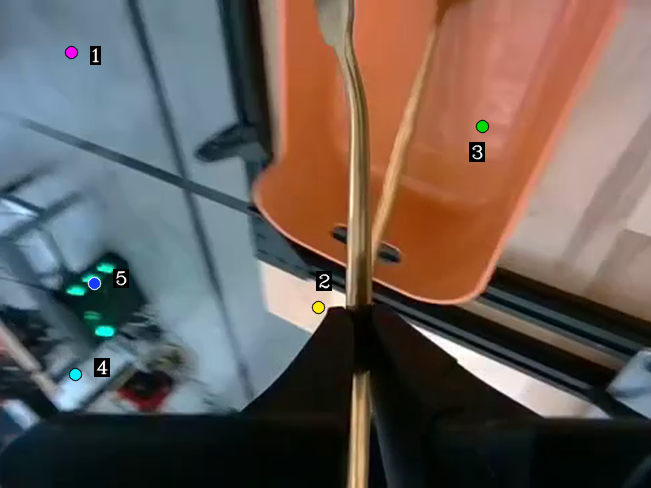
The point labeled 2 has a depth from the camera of 0.4 m.
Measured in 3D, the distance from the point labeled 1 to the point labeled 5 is 1.6 m.
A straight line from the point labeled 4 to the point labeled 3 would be 3.9 m long.
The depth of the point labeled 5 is 2.9 m.
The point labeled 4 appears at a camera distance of 3.4 m.
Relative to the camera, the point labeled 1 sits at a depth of 2.0 m.
